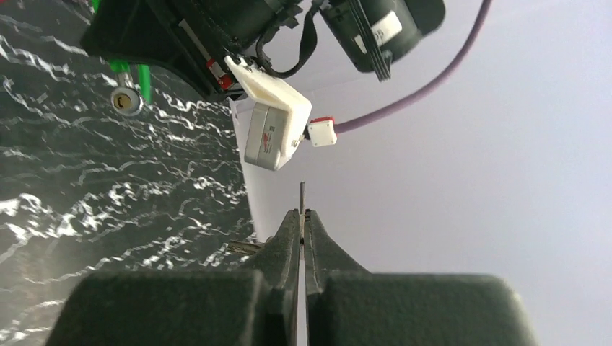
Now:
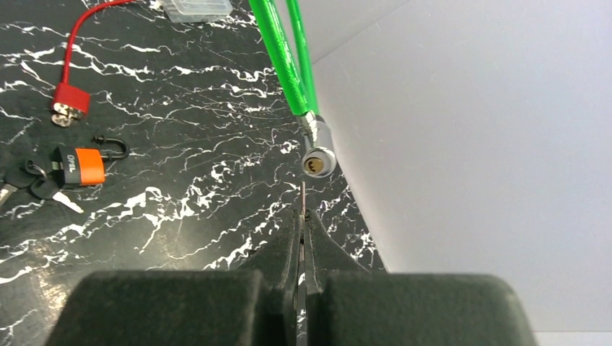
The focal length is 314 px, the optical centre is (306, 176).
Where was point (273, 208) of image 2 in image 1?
[170, 242]
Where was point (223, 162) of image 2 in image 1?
[127, 184]
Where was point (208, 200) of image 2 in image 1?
[98, 222]
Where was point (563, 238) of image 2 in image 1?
hidden
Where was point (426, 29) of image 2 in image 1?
[351, 109]
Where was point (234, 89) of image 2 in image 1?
[161, 113]
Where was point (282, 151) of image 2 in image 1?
[195, 186]
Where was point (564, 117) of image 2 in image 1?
[443, 211]
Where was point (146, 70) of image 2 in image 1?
[65, 69]
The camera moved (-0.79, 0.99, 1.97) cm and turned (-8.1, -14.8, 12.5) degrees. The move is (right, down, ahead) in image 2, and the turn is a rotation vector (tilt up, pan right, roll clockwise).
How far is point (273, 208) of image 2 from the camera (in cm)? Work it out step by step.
In image 1: (170, 242)
Lens distortion: small
With the camera's turn undone = (170, 242) rotated by (8.1, 14.8, -12.5) degrees = (271, 211)
Parallax in y = 211 − 208 = 3 px, too small to triangulate
Depth ≈ 58.9 cm
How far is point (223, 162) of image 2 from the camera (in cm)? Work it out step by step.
In image 1: (127, 184)
Lens distortion: small
With the camera's turn undone = (127, 184) rotated by (8.1, 14.8, -12.5) degrees = (223, 167)
Parallax in y = 167 − 162 = 5 px, too small to triangulate
Depth ≈ 53.6 cm
